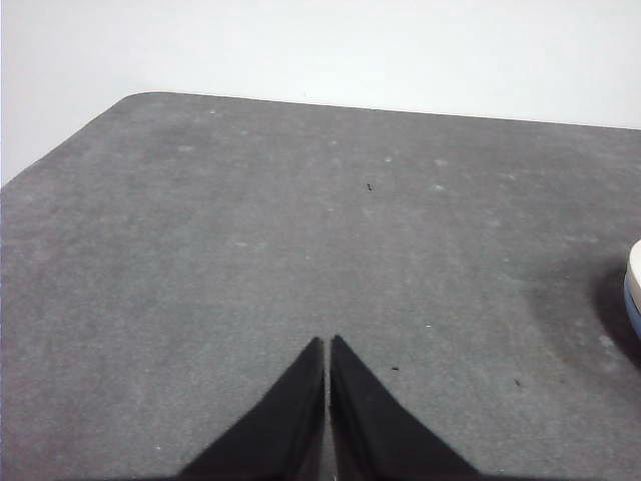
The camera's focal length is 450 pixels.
**Which object has the greater depth, point (484, 250) or point (266, 282)?**
point (484, 250)

**Based on this photo, what's the distance between point (418, 182) and point (266, 282) (inches)? A rough figure will do.**
9

**Which one is less deep in the scene, point (168, 334) or point (334, 189)?**
point (168, 334)

**Report the point-to-point distance between point (334, 189) and point (269, 420). Report lengths in inches. A rough figure will do.**
15

**What is the distance between the camera and point (418, 182) (inches)? A rough figure will do.**
19

**Depth of point (373, 32) from the viewer (inches)? A rough figure will do.**
25

**Could you estimate how far point (269, 420) is from the camera (inches)? A rough figure will do.**
3

